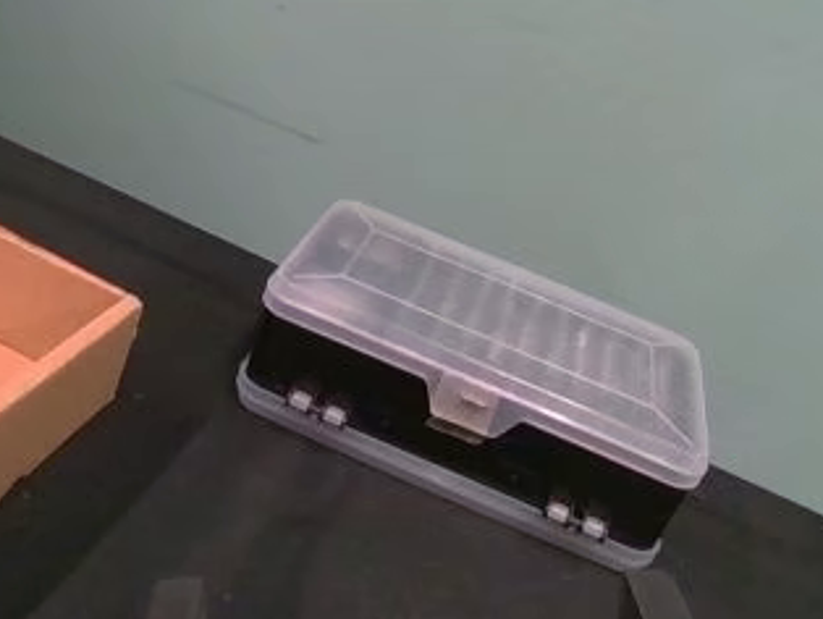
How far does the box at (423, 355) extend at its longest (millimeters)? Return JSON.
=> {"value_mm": 149}
